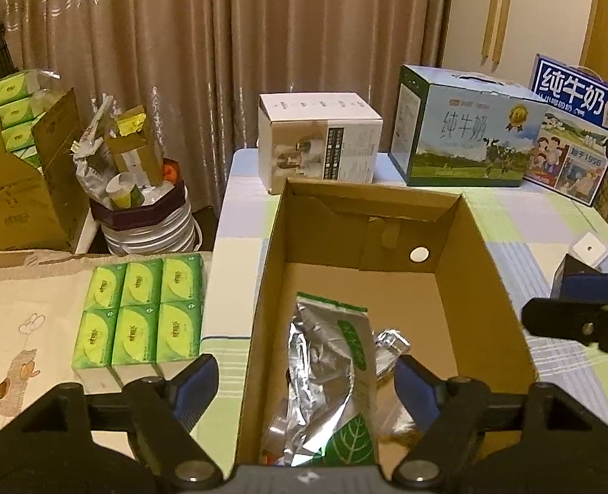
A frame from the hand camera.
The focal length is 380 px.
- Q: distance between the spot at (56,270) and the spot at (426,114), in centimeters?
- about 92.9 centimeters
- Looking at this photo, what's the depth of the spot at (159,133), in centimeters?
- about 152.9 centimeters
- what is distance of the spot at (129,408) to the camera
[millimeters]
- about 83 millimeters
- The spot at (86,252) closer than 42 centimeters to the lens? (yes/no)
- no
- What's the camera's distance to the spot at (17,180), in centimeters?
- about 77.7 centimeters
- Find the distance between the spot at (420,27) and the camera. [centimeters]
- about 127.3 centimeters
